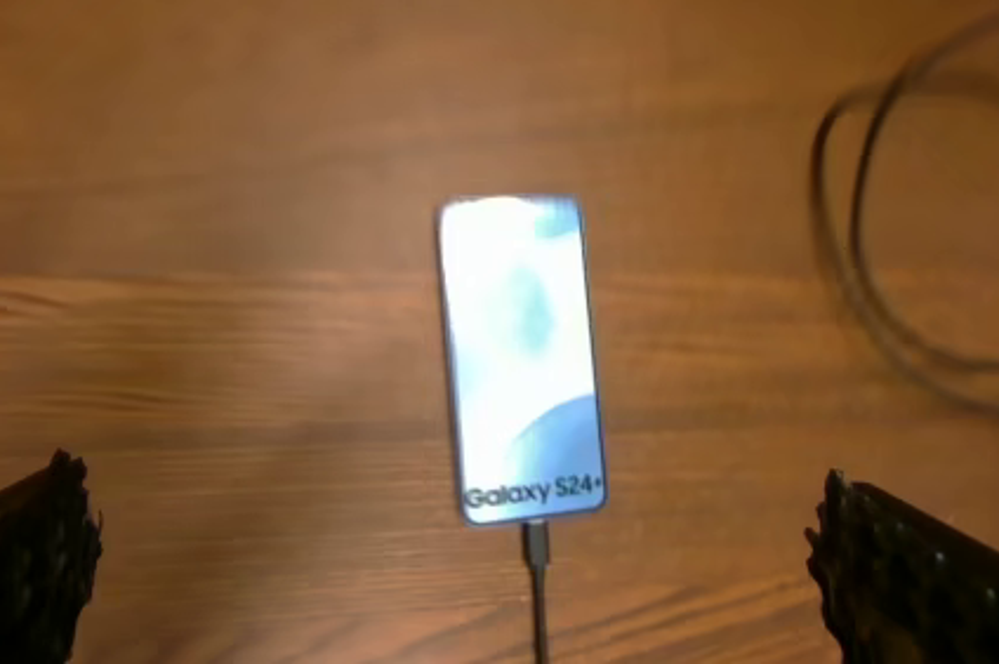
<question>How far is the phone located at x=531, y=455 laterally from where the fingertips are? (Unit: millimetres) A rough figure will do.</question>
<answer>Maybe 35 millimeters to the right.</answer>
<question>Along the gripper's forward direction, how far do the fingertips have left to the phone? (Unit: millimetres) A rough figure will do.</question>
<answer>The phone: 223 millimeters.</answer>
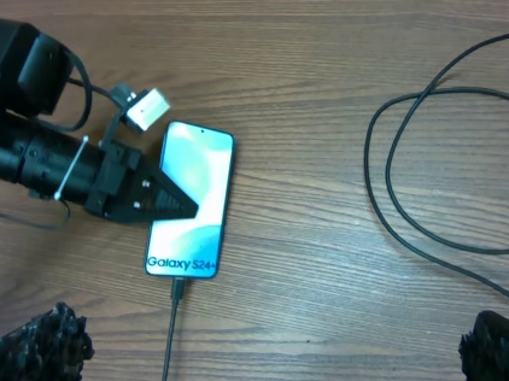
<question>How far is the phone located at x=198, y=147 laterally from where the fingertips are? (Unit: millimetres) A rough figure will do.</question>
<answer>Maybe 97 millimeters to the left.</answer>
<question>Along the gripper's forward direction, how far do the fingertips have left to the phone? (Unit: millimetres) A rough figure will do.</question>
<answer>The phone: 348 millimeters.</answer>
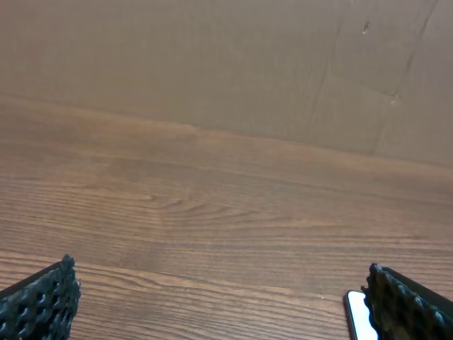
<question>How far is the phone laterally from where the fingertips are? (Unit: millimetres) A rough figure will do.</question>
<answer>Maybe 126 millimeters to the right.</answer>
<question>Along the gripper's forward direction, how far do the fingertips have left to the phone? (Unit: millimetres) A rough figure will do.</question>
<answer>The phone: 130 millimeters.</answer>
